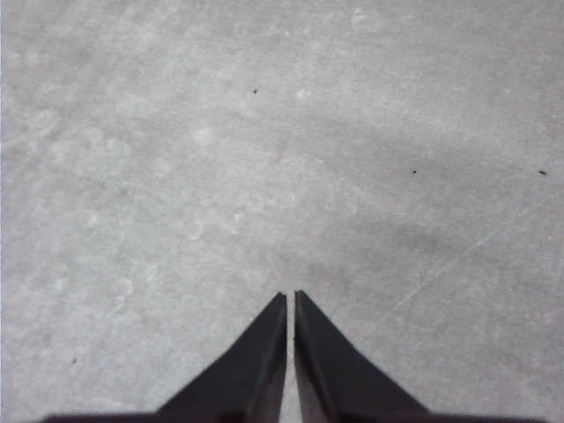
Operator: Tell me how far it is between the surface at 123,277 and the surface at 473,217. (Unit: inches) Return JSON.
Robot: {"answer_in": 9.8}
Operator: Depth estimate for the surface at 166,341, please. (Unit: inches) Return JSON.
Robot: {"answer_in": 10.5}
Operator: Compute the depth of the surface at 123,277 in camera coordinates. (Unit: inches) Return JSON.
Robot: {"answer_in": 11.2}
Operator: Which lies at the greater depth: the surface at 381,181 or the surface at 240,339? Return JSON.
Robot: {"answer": "surface at 381,181"}
